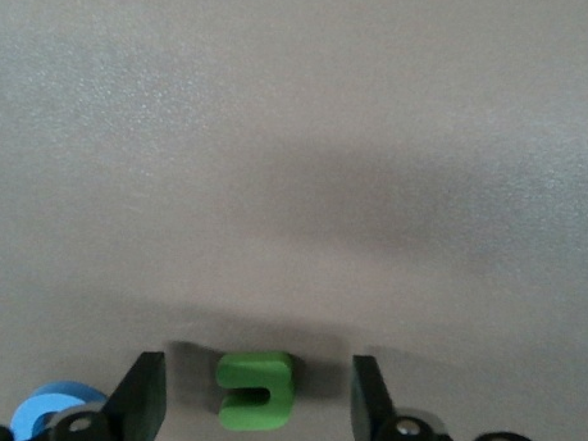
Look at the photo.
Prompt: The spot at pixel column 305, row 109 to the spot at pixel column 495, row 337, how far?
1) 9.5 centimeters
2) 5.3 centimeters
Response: 1

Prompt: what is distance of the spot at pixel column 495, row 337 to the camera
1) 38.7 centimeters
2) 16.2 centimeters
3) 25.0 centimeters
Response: 2

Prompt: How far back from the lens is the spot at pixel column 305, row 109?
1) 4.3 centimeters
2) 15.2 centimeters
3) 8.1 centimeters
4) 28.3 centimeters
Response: 2

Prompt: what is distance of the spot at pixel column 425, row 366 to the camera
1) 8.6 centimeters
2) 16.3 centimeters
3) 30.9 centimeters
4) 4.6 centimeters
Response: 2

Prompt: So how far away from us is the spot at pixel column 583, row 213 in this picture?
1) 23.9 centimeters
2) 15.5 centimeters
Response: 2

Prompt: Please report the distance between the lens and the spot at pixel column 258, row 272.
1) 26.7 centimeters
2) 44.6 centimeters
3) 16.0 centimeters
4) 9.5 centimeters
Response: 3

